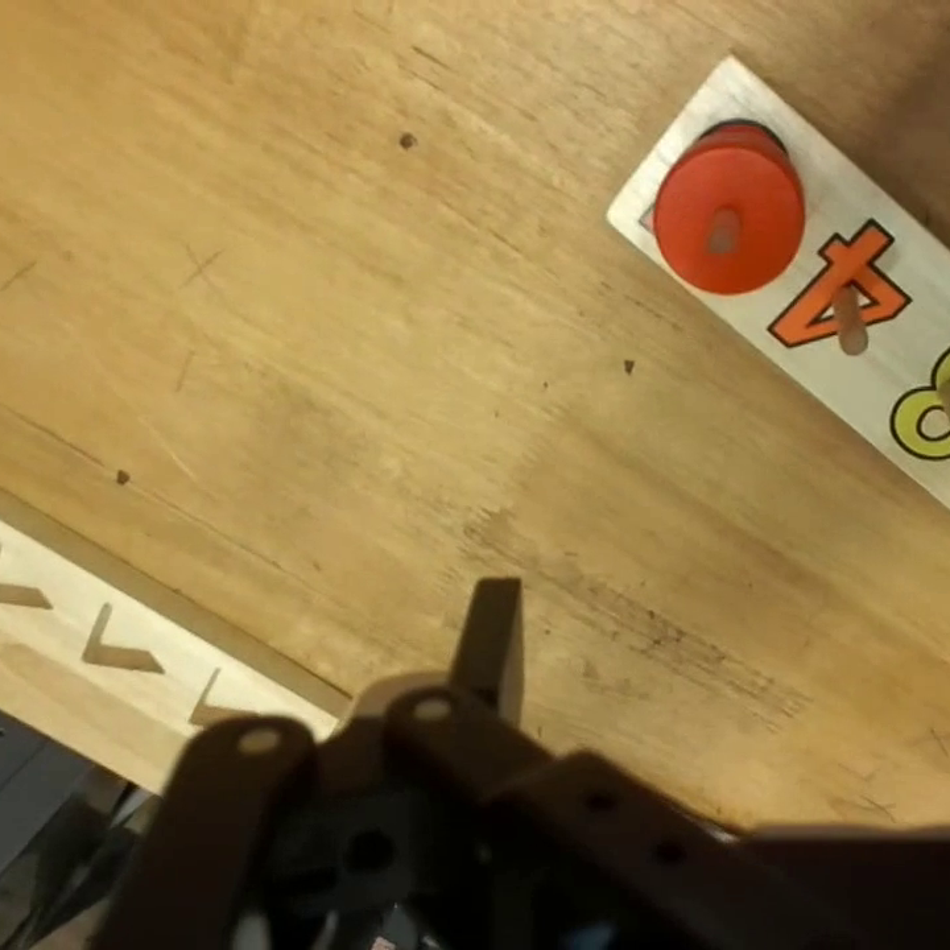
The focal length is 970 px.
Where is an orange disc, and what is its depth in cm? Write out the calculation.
Pixel: (730, 195)
Edges: (694, 144), (764, 284)
Apparent size = √((764 − 694)² + (284 − 144)²) = 157 px
Physical size ≈ 3.7 cm
Distance from the camera = focal length × physical size ÷ apparent size = 970 × 3.7 ÷ 157 = 22.9 cm
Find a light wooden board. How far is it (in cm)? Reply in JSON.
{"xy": [946, 327], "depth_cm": 27.6}
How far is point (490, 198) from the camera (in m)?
0.28
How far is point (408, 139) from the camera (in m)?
0.28
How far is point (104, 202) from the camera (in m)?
0.31
